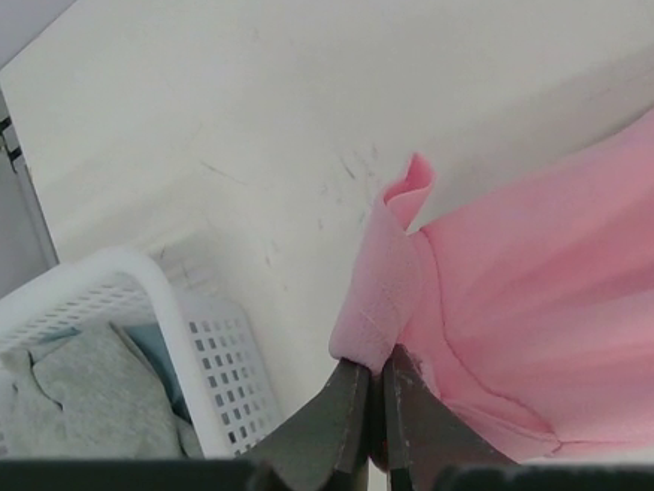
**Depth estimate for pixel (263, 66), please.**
~398 mm

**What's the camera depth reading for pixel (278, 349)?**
~390 mm

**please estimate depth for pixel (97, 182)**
~474 mm

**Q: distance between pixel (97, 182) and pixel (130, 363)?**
~177 mm

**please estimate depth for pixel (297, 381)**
~383 mm

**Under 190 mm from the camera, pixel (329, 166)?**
No

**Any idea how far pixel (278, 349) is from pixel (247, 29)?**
~213 mm

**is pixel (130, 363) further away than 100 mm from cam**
Yes

